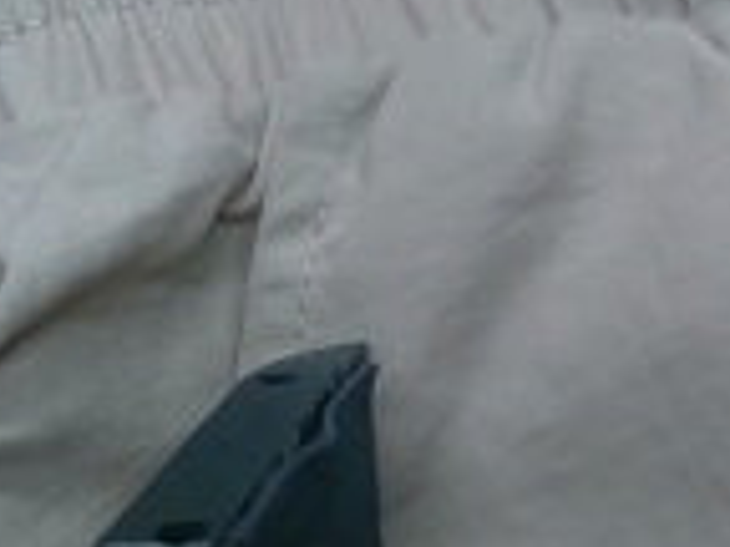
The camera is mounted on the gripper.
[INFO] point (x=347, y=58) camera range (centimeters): 14.0
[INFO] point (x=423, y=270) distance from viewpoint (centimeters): 11.1
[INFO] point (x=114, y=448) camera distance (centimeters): 10.4
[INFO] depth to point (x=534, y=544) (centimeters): 9.4
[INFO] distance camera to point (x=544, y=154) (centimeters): 12.1
